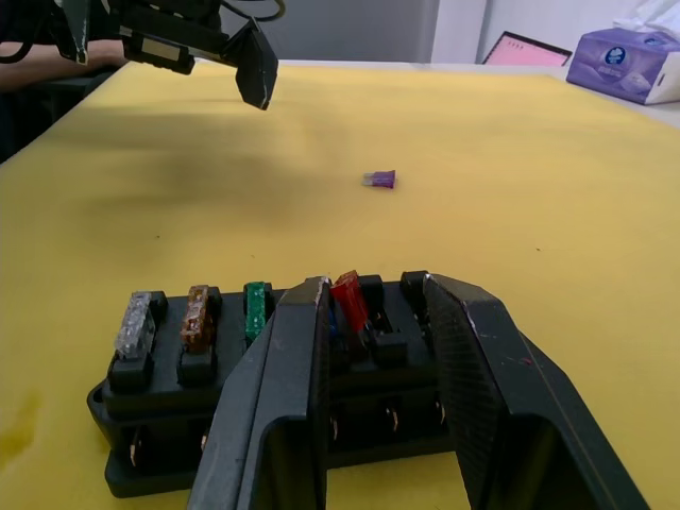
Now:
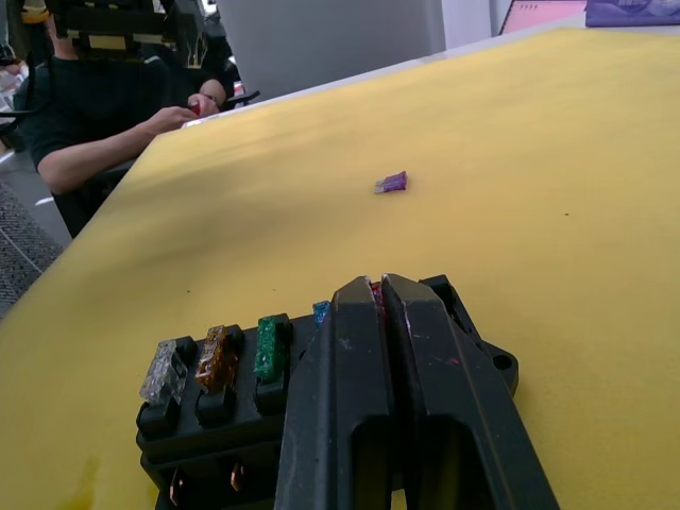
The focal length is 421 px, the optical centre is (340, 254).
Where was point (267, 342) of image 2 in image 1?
[259, 307]
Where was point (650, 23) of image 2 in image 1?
[620, 96]
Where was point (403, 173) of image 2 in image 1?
[392, 172]
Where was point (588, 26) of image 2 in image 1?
[568, 81]
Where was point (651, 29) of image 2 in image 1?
[620, 101]
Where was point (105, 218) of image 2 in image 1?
[63, 137]
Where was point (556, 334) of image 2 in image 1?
hidden
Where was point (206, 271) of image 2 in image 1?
[179, 221]
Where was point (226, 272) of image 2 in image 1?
[202, 227]
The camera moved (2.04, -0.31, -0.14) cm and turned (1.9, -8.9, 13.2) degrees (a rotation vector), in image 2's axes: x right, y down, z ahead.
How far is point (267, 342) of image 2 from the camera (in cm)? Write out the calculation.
Same point in image 1: (259, 307)
Lens distortion: small
Corrected for the turn = (259, 307) rotated by (-1.9, 8.9, -13.2) degrees = (340, 330)
Shift in x = 340 - 267 = 73 px
Pixels from centre = 340 - 340 = 0 px
Depth = (focal length * move right - pixels from centre * move ahead) / shift = (421 * 2.04 - 0 * (-0.14)) / 73 = (858.84 - 0) / 73 = 858.84 / 73 = 11.8 cm
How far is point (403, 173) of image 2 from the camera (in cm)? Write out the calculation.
Same point in image 1: (392, 172)
Lens distortion: small
Corrected for the turn = (392, 172) rotated by (-1.9, 8.9, -13.2) degrees = (440, 167)
Shift in x = 440 - 403 = 37 px
Pixels from centre = 440 - 340 = 100 px
Depth = (focal length * move right - pixels from centre * move ahead) / shift = (421 * 2.04 - 100 * (-0.14)) / 37 = (858.84 - (-14)) / 37 = 872.84 / 37 = 23.6 cm
